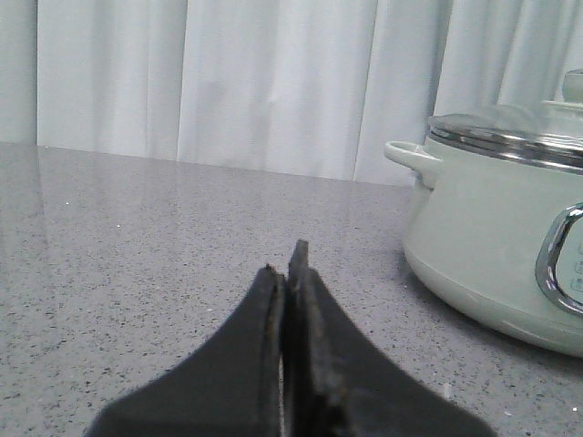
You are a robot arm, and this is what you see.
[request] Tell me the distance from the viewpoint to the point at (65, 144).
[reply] ~31.4 inches
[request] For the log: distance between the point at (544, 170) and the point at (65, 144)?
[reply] ~30.1 inches
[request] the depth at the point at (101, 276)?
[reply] ~14.2 inches
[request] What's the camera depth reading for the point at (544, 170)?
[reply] ~11.1 inches
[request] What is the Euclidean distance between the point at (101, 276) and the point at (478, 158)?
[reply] ~11.8 inches
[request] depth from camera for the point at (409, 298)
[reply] ~14.9 inches
